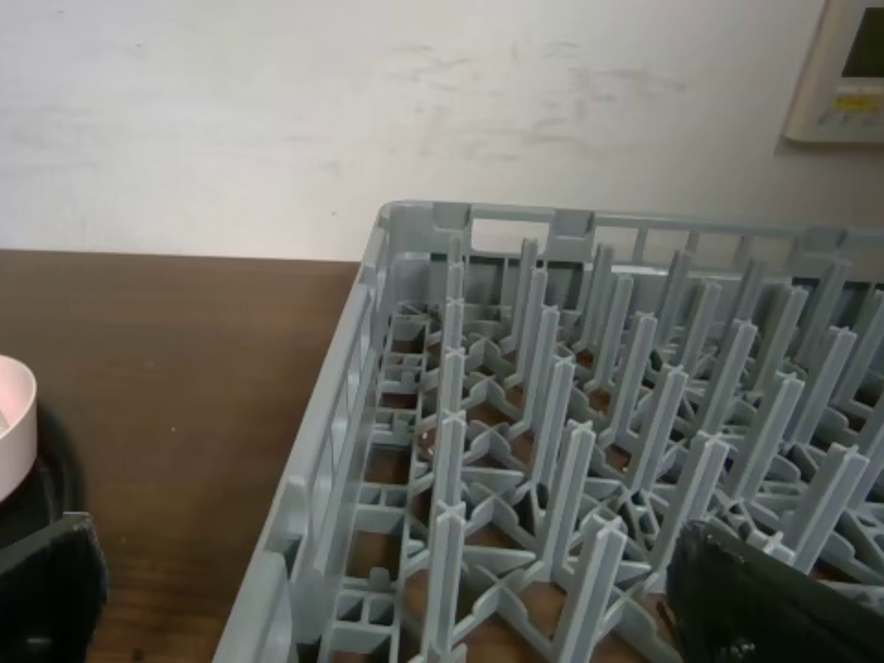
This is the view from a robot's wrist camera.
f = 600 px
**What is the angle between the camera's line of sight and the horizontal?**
30°

